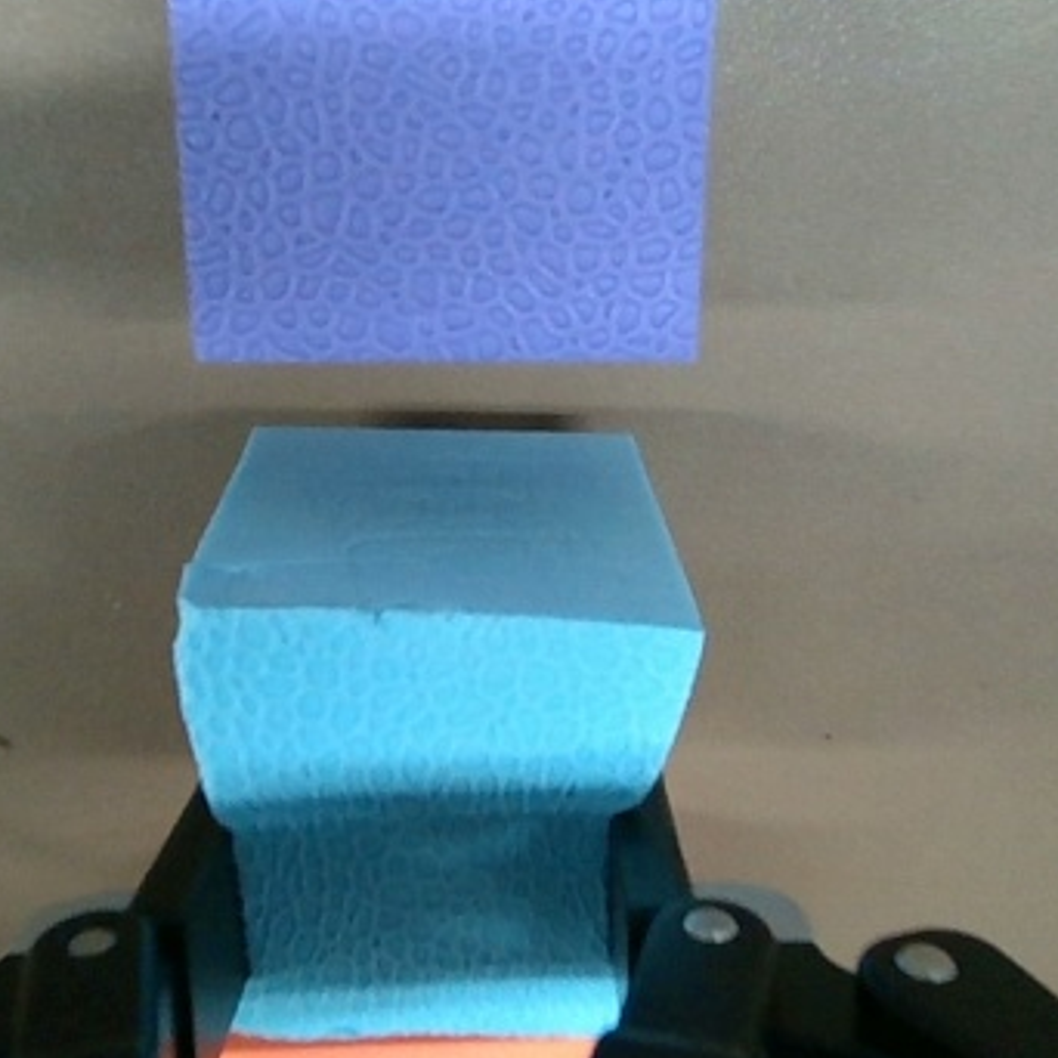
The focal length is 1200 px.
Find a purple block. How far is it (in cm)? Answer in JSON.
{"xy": [434, 94], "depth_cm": 13.1}
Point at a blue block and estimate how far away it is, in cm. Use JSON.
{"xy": [428, 744], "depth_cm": 14.4}
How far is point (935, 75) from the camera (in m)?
0.188
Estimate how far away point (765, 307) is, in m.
0.200
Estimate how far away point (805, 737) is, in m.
0.227
